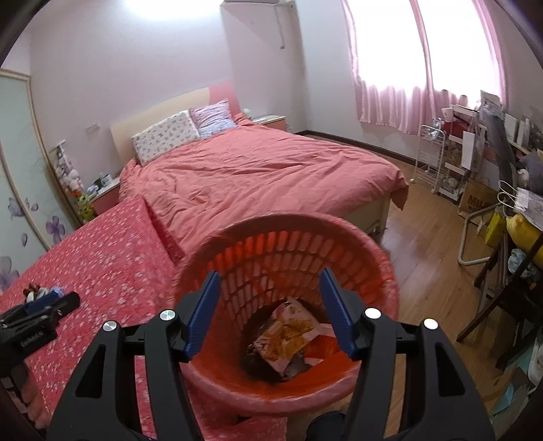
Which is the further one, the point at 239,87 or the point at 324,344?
the point at 239,87

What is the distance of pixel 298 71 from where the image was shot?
2394 mm

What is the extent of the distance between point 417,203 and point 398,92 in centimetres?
113.0

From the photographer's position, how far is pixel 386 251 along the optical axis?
1.04 m

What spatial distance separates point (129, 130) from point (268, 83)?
177.8 cm

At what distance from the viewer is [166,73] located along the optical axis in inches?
62.62

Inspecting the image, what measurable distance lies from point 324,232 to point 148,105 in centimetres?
229.1

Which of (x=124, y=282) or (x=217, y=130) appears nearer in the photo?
(x=124, y=282)

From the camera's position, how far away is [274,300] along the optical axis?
0.41 metres

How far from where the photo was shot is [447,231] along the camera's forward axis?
40.57 inches

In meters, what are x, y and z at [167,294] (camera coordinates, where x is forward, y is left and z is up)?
(0.221, 0.127, -0.090)

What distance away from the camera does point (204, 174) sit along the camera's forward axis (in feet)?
3.80

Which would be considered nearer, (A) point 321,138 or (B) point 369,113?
(B) point 369,113

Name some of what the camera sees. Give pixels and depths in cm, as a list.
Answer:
- yellow snack bag [288, 336]: 31.9 cm
- orange basket [373, 248]: 22.7 cm

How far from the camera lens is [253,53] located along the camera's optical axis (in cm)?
197.2

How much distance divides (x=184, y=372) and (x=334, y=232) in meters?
0.25

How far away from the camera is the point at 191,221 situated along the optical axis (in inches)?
29.30

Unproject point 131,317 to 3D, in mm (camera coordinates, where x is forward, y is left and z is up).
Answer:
(188, 166, -115)
